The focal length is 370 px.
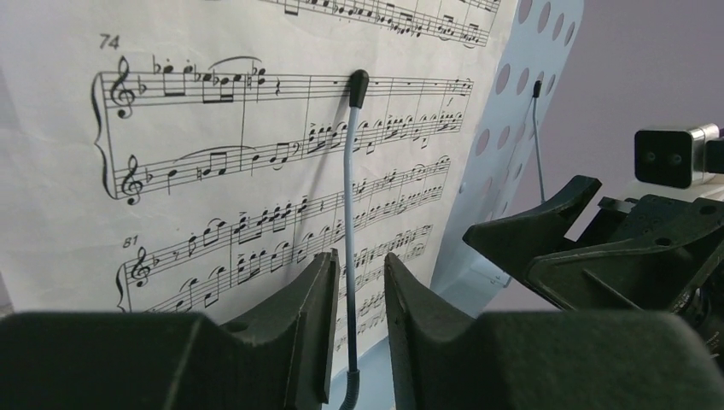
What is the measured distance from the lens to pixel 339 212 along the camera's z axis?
152 mm

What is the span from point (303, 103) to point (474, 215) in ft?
0.76

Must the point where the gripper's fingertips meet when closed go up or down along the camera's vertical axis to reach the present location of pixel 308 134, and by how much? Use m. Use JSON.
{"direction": "up", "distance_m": 0.043}

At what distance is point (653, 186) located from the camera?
27.1 centimetres

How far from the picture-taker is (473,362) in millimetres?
38

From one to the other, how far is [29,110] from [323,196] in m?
0.09

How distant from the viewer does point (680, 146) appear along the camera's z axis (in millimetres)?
248

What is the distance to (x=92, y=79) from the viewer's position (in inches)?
2.68

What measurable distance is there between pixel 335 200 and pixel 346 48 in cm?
5.7

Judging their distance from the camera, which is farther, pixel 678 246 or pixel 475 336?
pixel 678 246

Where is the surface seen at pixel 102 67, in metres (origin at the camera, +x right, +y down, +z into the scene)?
(-0.049, -0.027, 0.069)

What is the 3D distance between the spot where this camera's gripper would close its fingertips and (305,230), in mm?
25

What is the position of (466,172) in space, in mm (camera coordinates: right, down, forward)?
(70, -25, 251)

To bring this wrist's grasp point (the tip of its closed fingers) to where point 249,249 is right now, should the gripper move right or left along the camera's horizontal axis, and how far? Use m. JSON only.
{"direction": "left", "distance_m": 0.035}

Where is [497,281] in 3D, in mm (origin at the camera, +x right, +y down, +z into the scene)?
(137, 74, 376)

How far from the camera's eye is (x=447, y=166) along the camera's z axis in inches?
8.39

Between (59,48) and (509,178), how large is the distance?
13.90 inches

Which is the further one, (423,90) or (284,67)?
(423,90)

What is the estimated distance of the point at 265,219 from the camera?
120mm

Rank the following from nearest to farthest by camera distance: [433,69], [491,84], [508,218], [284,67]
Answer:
[284,67]
[433,69]
[491,84]
[508,218]

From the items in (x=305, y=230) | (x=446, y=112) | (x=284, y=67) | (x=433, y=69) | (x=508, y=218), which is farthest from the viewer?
(x=508, y=218)

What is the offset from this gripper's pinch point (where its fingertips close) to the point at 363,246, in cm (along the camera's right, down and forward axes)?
(0.2, -0.1, 2.8)

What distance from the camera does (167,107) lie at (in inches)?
3.20

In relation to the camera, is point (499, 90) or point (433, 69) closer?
point (433, 69)

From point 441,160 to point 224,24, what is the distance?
0.465ft

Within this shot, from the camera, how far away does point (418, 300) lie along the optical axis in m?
0.09
